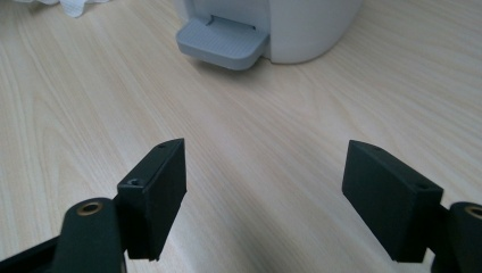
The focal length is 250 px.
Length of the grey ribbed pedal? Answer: 6.7 cm.
